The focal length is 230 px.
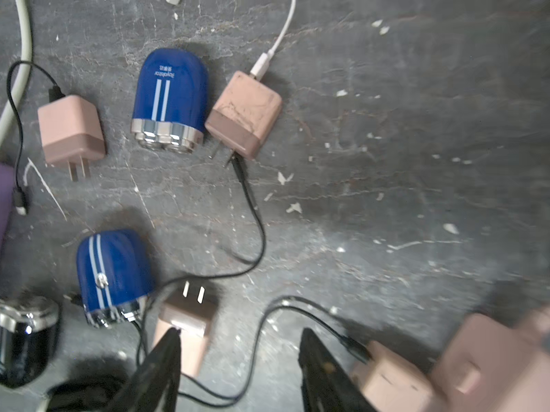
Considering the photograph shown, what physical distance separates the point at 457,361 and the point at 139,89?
0.939 feet

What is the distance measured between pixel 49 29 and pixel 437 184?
14.01 inches

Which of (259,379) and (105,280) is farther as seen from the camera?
(259,379)

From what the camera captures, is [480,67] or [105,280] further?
[480,67]

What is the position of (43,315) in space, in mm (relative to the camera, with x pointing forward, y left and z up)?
(173, 200, -89)

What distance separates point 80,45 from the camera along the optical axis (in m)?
0.19

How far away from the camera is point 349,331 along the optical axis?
0.623 ft

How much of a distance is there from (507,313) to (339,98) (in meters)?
0.19

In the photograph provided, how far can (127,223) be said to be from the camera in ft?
0.62

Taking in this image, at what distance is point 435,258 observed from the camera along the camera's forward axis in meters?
0.19

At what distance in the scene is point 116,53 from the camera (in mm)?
188

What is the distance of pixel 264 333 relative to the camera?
18.9 centimetres

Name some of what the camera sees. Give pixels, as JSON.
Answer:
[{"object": "black cable", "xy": [318, 317]}]

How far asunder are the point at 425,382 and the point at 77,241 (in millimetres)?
290

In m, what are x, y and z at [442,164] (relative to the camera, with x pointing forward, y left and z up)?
(0.188, -0.120, 0.028)

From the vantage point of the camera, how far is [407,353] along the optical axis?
0.19m

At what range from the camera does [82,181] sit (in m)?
0.19
